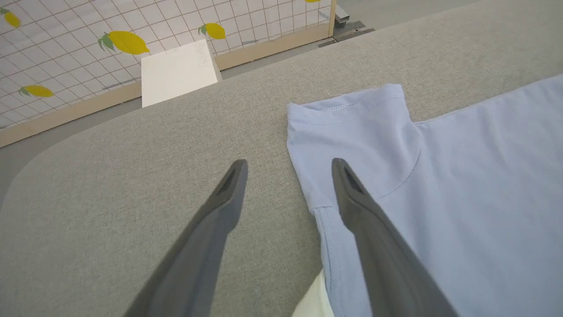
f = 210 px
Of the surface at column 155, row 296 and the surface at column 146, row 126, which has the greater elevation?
surface at column 155, row 296

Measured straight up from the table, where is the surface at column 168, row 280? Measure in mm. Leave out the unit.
139

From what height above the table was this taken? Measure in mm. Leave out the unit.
199

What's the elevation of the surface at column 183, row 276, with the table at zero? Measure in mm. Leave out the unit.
137

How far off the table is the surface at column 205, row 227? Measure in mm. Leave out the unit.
129

